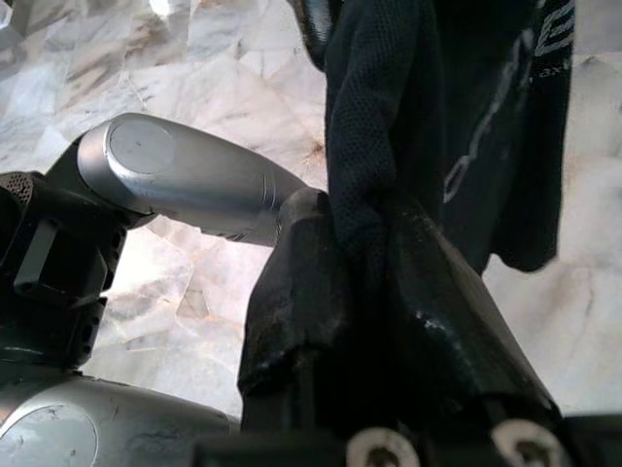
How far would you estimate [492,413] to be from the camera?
0.211 feet

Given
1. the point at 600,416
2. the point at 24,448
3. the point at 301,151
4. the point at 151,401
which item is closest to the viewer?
the point at 600,416

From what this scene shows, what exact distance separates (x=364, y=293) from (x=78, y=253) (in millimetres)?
263

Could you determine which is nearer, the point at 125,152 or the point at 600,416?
the point at 600,416

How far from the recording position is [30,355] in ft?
0.803

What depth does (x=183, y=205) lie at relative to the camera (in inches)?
12.92

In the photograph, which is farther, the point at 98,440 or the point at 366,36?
the point at 98,440

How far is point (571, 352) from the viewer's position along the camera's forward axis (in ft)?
2.405

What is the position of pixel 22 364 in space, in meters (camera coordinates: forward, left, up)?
(0.245, 0.180, -0.083)

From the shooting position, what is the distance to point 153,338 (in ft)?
3.043

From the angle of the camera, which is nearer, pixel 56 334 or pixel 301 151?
pixel 56 334

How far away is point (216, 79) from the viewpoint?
1089 millimetres

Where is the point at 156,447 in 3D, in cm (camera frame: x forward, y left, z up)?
(24.4, 9.6, -13.5)

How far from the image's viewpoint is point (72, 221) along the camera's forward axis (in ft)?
0.879

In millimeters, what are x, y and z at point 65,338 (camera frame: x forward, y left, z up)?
(259, 163, -71)

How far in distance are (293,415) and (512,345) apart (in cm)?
4.4

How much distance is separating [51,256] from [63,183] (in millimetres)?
69

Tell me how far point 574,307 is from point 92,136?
0.859 meters

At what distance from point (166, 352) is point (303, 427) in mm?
940

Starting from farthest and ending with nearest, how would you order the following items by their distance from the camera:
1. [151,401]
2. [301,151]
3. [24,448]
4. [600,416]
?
[301,151] → [151,401] → [24,448] → [600,416]

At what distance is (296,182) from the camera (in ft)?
1.380

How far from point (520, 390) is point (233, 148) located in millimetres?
325

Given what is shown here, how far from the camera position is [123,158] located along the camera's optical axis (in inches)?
11.70
